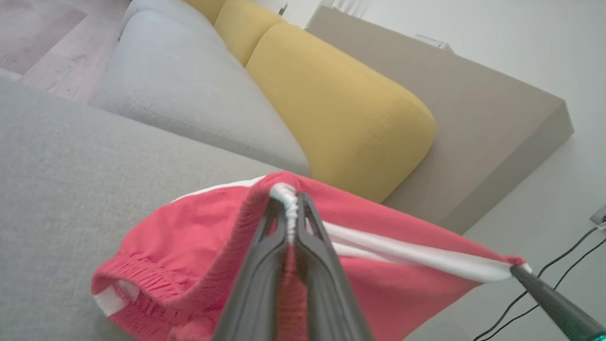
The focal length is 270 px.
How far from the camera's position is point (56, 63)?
105.1 centimetres

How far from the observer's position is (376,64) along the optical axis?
1.29 meters

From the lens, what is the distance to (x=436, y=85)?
1032mm

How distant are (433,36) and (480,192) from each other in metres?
0.95

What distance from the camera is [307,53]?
1.17m

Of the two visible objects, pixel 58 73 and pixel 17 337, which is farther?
pixel 58 73

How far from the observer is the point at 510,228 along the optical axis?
96.3 centimetres

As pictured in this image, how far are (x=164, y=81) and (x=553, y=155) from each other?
1248 mm

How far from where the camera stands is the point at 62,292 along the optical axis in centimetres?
16.5

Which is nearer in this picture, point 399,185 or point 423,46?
point 399,185

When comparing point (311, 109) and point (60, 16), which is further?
point (60, 16)

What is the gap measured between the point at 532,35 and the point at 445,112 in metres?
0.54

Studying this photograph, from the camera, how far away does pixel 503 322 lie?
889 millimetres

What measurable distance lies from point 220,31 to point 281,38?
44.87 inches

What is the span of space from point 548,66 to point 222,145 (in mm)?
1220

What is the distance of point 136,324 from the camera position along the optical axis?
0.17 meters

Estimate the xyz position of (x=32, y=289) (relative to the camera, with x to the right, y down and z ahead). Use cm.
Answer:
(-17.8, 7.8, 15.6)

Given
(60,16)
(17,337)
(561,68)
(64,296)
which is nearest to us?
(17,337)

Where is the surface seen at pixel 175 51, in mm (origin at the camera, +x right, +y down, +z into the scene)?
(-414, -389, 856)

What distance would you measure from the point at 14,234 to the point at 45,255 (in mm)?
27

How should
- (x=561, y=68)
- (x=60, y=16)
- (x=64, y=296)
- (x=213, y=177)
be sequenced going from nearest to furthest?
(x=64, y=296)
(x=213, y=177)
(x=561, y=68)
(x=60, y=16)

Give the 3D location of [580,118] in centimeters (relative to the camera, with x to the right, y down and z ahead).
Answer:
(93.6, -17.8, 90.5)

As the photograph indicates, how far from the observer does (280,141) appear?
2.616 ft
